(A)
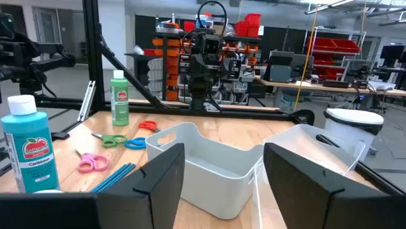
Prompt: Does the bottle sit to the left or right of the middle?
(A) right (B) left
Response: B

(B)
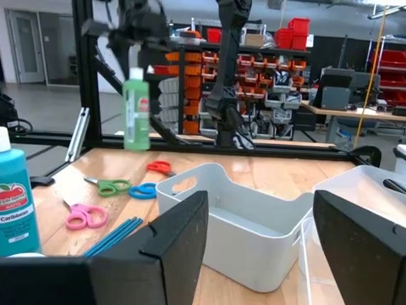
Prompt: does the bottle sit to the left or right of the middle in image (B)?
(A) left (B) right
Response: A

